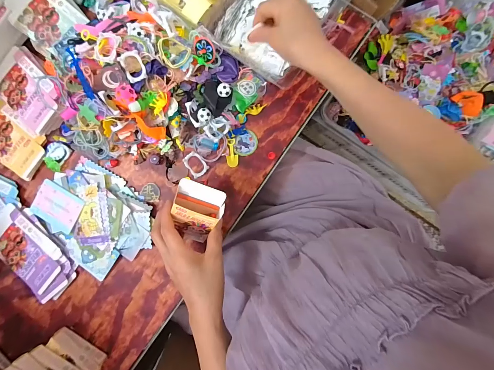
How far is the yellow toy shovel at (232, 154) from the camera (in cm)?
43.4
